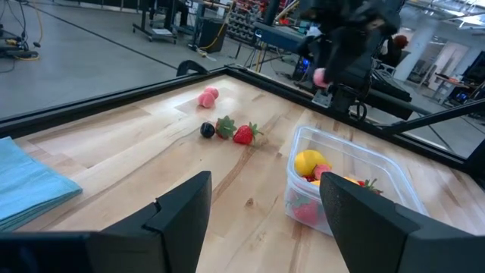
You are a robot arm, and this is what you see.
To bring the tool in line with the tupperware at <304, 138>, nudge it right.
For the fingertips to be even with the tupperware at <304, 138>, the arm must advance 29.7 centimeters.
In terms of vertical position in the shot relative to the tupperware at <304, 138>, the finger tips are further down.
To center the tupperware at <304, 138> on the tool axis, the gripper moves 9.0 centimeters right and 8.5 centimeters down.
